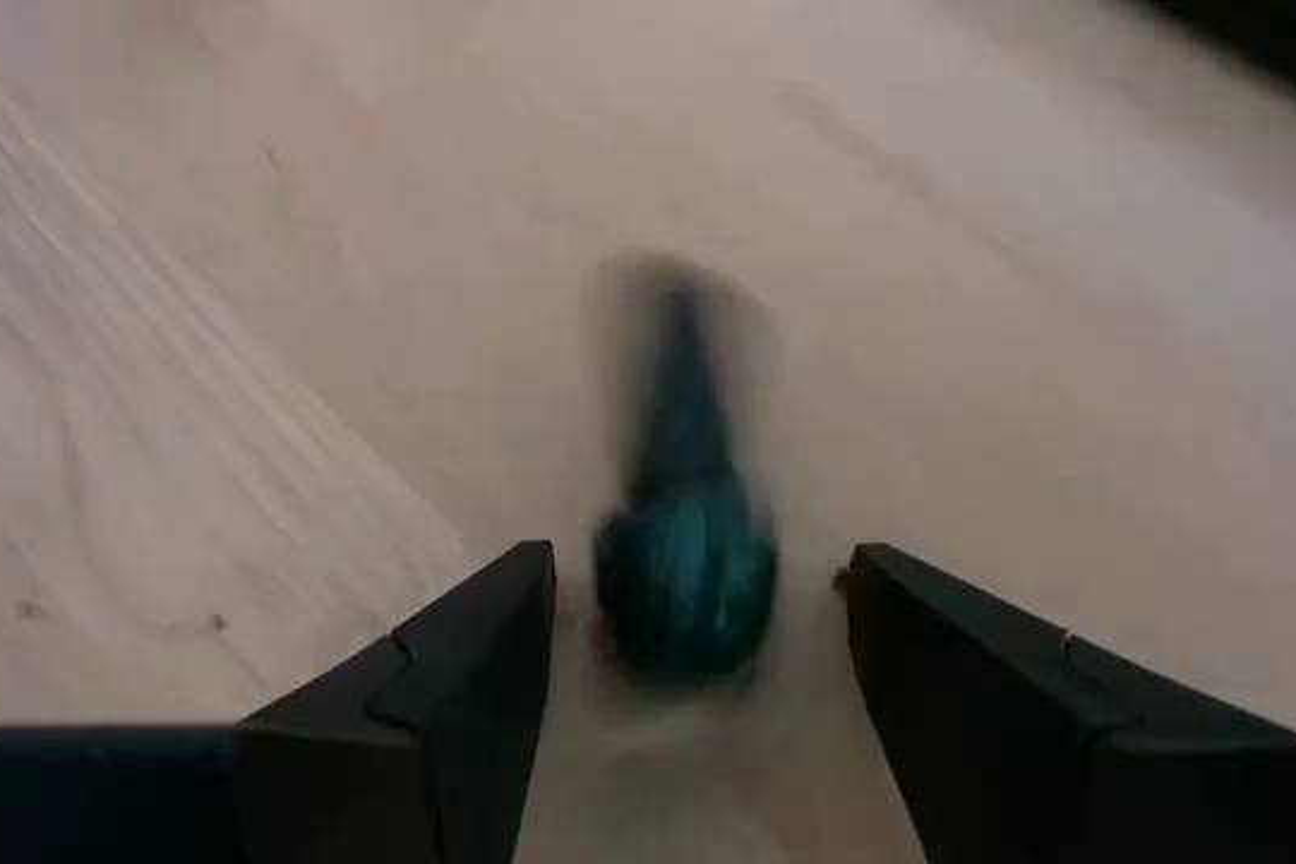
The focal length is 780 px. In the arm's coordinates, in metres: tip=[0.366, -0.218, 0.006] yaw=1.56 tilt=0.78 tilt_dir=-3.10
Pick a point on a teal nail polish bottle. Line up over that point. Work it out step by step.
Teal nail polish bottle: at (685, 577)
Spot straight below the gripper: (695, 568)
Offset right in the image ≈ -0.002 m
Offset up in the image ≈ -0.002 m
Image right, in the arm's axes = (cos(yaw), sin(yaw)) = (cos(1.56), sin(1.56)) = (0.011, 1.000)
Image up, in the arm's axes = (-sin(yaw), cos(yaw)) = (-1.000, 0.011)
Move = offset right * image right + offset up * image up = -0.002 * (0.011, 1.000) + (-0.002) * (-1.000, 0.011) = (0.002, -0.002) m
New position = tip + move = (0.366, -0.218) + (0.002, -0.002) = (0.368, -0.220) m
Length of the move = sqrt(0.002^2 + (-0.002)^2) = 0.003 m
Lined up before the move (within 0.02 m)? 0.003 < 0.02, so yes
